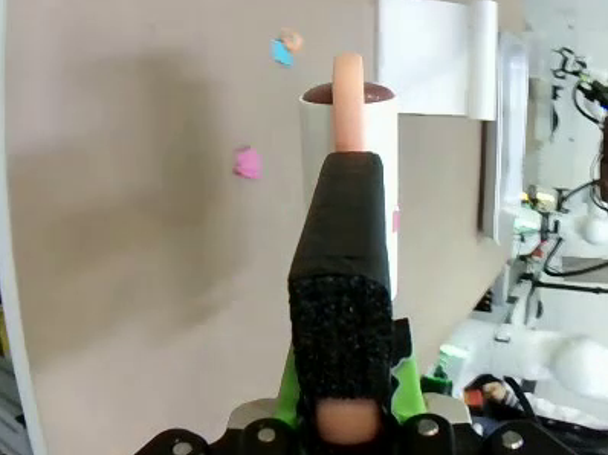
Given 81 centimetres, is point (446,45) nearer the camera than that? Yes or no?
Yes
Need to know the nearer one: point (507,17) or point (553,264).
point (507,17)
Estimate the distance between the camera and point (144,234). In centimeters, please.
25.0
closer to camera: point (141,391) or point (315,252)?
point (315,252)
Point (155,368) is how far from the camera in centimeters?
26.6
How far is point (446,45) away from point (507,17) in centimeters?
62.1
